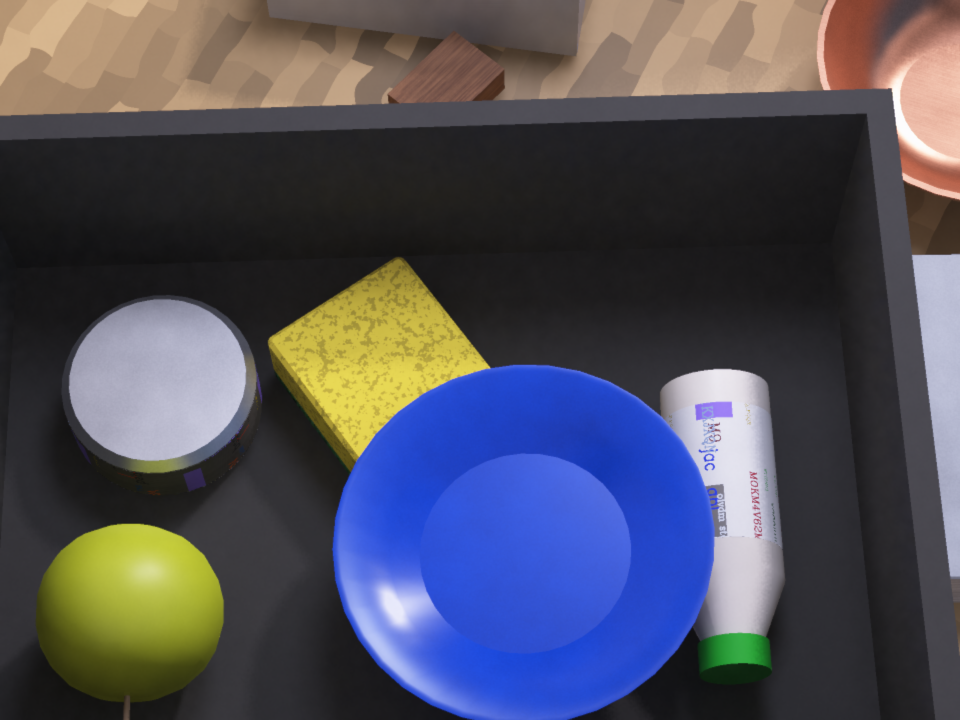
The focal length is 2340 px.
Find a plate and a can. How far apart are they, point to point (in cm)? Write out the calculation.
Plate: at (523, 544), depth ≈ 97.6 cm
Can: at (162, 395), depth ≈ 101.4 cm
Difference across the image ≈ 16.8 cm
Depth difference = 101.4 - 97.6 = 3.8 cm
Distance = sqrt(difference across the image^2 + depth difference^2) = sqrt(16.8^2 + 3.8^2) = 17.2 cm
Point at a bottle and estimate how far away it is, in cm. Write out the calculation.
Location: (741, 515)
Edge pixels: (711, 370), (742, 683)
Span in pixels = sqrt((742 - 711)^2 + (683 - 370)^2) = 315 px
True span ≈ 13.3 cm
Depth = focal length * true span / span in pixels = 2340 * 13.3 / 315 = 98.8 cm
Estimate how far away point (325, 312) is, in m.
1.03
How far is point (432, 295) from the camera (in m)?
1.03
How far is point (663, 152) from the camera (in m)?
1.00
